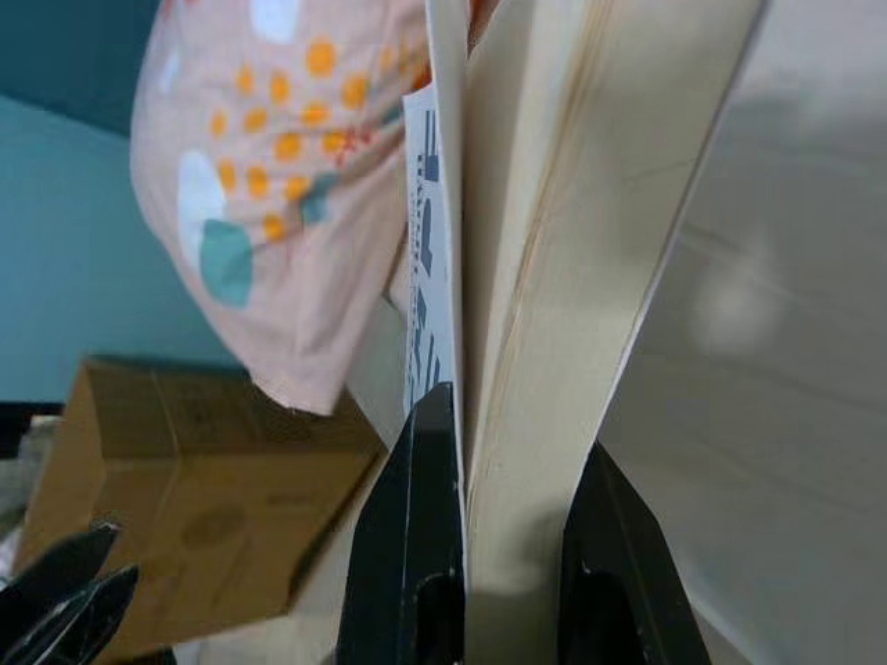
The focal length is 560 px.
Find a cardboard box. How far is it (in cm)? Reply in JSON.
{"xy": [226, 485], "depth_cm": 77.4}
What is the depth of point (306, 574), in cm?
99.7
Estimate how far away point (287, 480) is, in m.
0.835
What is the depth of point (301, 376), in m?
0.337
